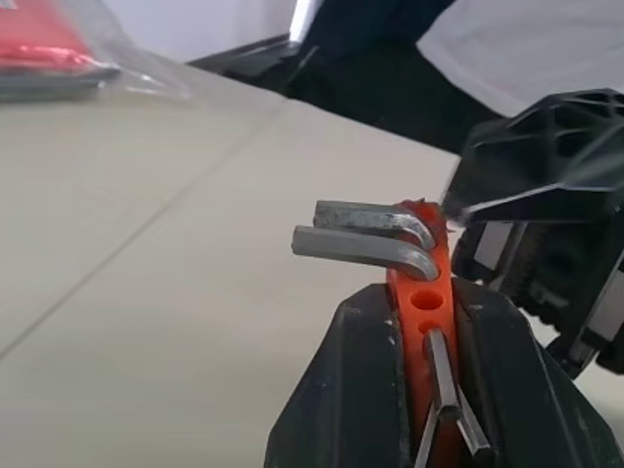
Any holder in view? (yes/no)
Yes
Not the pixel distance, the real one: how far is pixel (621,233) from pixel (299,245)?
It comes to 9.3 centimetres.
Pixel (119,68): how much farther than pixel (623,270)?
Looks like 45.6 centimetres.
